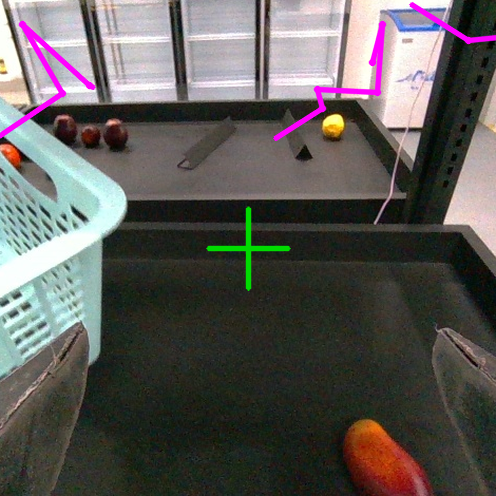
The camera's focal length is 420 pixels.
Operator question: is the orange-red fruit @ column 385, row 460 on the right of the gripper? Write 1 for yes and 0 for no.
1

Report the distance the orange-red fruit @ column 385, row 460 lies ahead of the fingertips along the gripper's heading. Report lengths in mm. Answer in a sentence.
Counting only the direction the gripper points, the orange-red fruit @ column 385, row 460 is ahead of the jaw tips by 190 millimeters.

